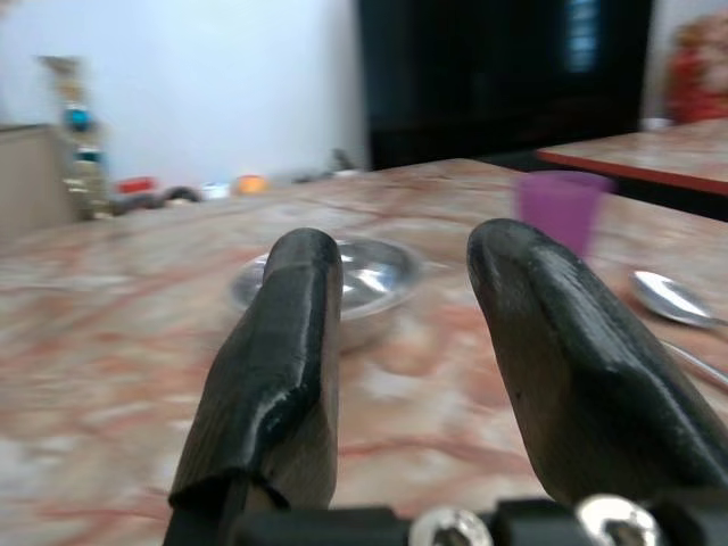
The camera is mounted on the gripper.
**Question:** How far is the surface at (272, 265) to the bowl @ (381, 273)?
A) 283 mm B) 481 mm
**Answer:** A

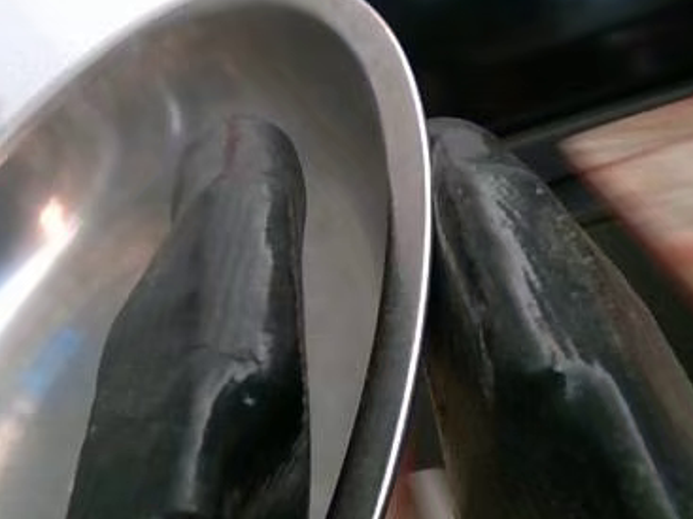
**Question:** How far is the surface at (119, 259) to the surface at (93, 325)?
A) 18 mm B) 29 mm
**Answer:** A

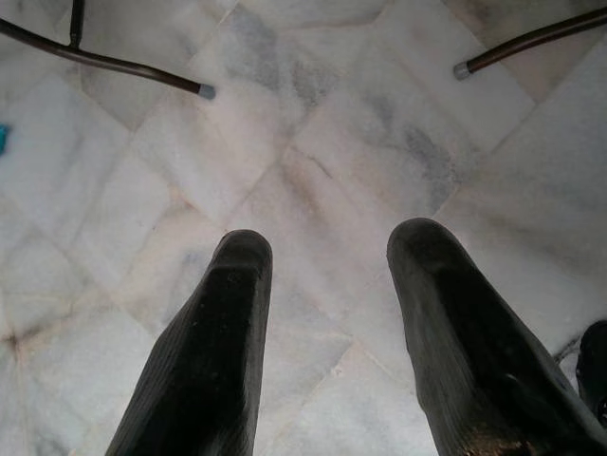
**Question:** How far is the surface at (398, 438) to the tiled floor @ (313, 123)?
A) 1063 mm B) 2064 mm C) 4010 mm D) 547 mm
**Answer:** D

